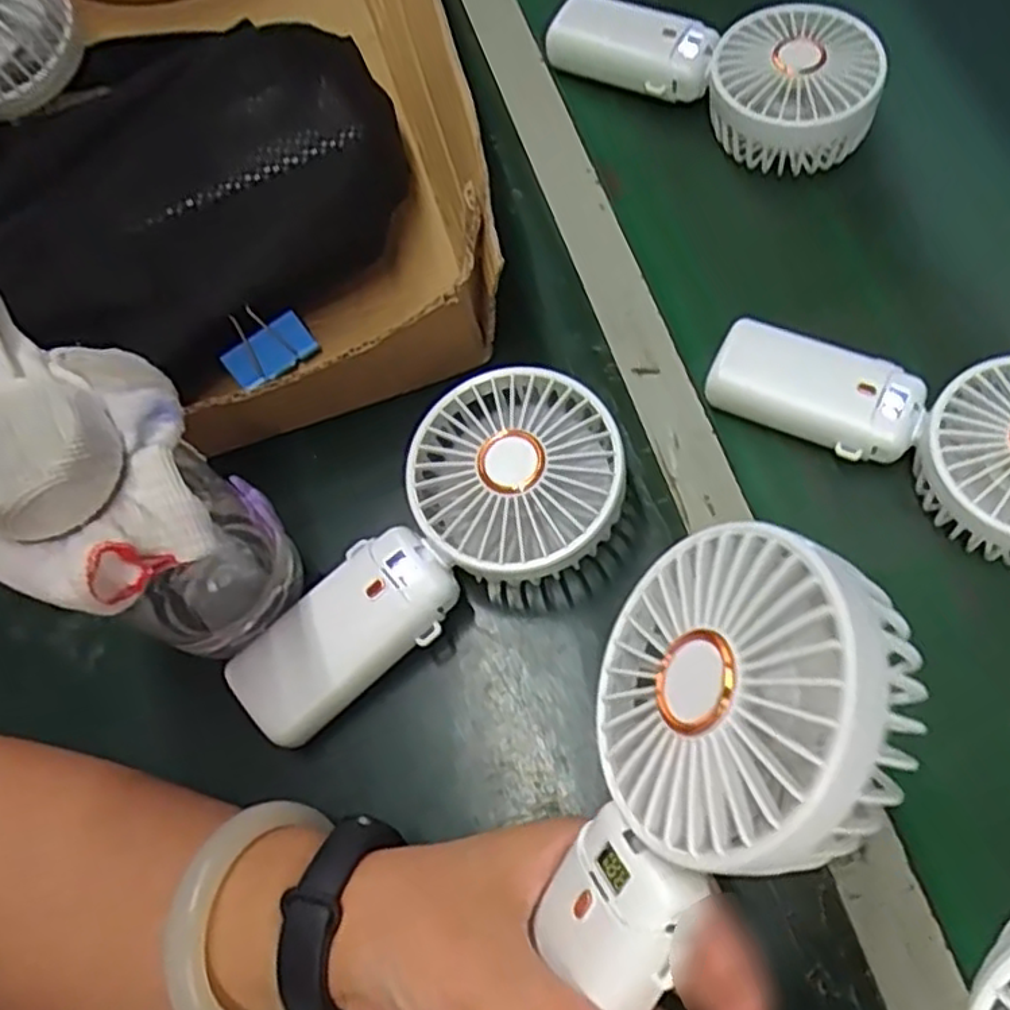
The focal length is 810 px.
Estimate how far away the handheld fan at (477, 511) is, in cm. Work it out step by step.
Endpoints: (580, 382), (289, 749)
True size ≈ 19.3 cm
Apparent size = √((580 − 289)² + (749 − 382)²) = 468 px
Distance = focal length × true size / apparent size = 810 × 19.3 / 468 = 33.4 cm
